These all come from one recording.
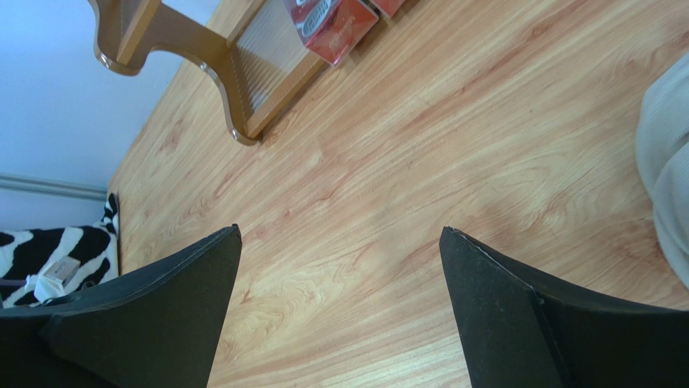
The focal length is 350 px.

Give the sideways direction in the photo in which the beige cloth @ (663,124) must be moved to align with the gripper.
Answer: left
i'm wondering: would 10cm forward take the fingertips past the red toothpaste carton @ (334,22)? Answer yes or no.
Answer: No.
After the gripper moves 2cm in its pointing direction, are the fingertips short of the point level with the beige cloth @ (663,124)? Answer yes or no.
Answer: Yes.
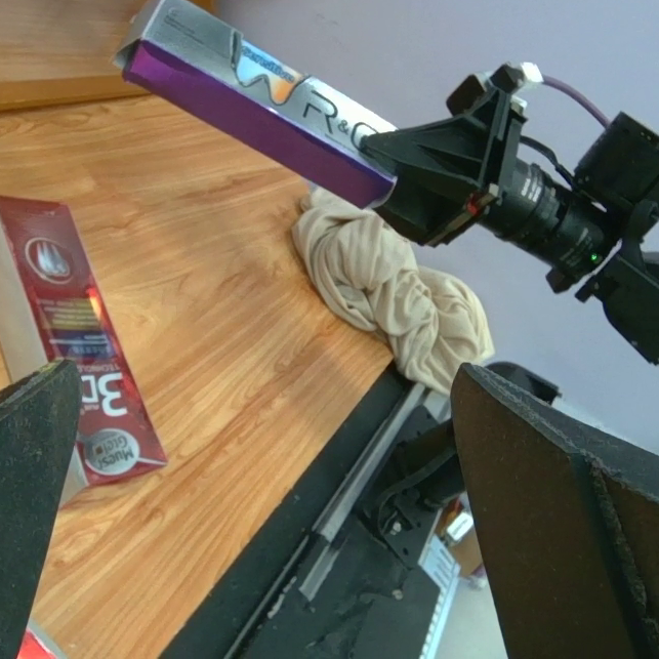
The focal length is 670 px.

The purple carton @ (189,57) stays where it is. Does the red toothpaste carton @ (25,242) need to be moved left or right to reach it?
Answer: right
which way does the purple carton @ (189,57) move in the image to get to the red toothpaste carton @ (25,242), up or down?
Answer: down
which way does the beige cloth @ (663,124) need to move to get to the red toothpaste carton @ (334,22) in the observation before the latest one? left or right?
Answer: left
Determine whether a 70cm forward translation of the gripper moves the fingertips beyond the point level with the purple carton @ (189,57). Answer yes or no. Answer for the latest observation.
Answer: Yes.
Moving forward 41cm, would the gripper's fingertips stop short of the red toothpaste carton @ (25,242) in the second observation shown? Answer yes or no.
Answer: No.
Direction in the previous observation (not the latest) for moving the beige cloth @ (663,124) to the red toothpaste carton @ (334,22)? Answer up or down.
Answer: up
